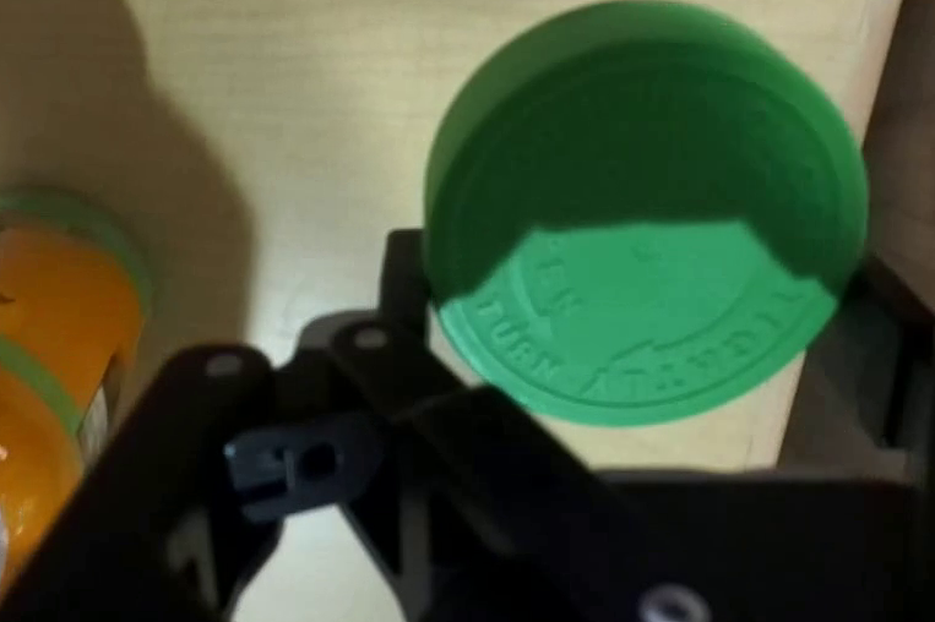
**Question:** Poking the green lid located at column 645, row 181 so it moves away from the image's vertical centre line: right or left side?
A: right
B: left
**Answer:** B

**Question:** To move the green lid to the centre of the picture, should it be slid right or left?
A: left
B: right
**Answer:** A

